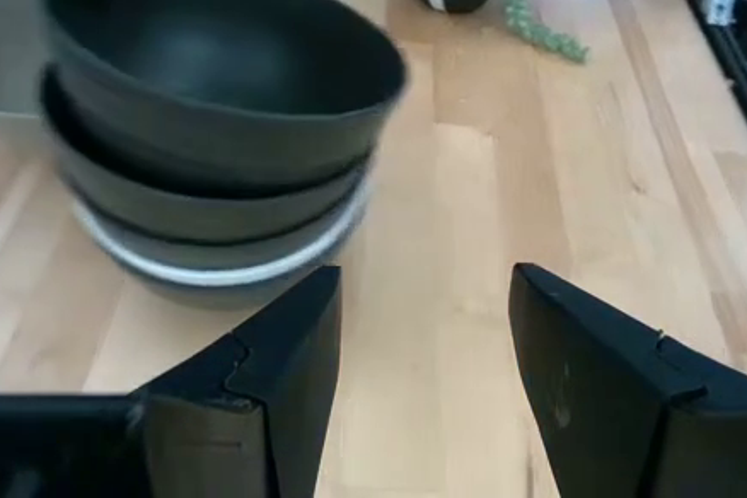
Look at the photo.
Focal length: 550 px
[request] how much distance between gripper fingers and the top black bowl located at (225, 55)
Use centimetres.
[reply] 22.2
